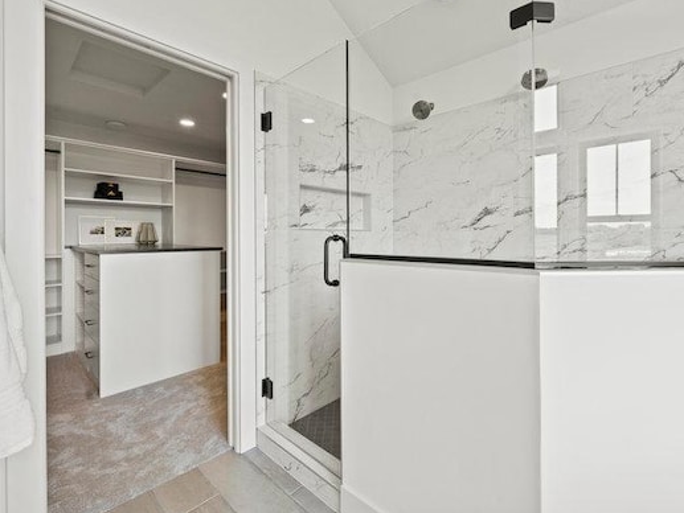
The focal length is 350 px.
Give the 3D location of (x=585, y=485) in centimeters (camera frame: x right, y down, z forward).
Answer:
(63, 59, 85)

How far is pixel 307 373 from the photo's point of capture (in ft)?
7.25

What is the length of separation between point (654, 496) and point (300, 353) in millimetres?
1699

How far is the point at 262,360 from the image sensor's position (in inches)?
79.7

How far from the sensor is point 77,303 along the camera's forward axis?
3.57 meters

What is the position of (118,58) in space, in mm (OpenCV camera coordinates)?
(-1510, -1355, 2460)

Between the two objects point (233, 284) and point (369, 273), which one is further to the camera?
point (233, 284)

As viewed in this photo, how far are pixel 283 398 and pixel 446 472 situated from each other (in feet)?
3.99

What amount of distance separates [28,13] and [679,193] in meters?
2.82

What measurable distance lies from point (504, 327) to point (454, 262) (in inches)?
9.9

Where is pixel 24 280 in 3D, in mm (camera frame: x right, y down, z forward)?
(-1125, 85, 1335)

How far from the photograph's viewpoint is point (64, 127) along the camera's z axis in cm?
367

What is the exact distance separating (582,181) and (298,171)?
5.27ft

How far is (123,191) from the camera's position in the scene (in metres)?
4.29

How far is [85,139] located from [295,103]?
9.97 feet

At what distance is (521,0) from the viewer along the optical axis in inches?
44.9

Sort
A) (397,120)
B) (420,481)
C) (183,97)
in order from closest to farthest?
1. (420,481)
2. (397,120)
3. (183,97)

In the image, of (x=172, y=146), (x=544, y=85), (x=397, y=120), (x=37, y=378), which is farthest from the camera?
(x=172, y=146)

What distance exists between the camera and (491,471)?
96cm

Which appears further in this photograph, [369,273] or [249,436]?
[249,436]

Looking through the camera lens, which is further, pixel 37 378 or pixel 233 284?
pixel 233 284

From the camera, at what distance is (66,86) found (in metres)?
2.88

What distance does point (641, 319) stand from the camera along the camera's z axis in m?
0.81
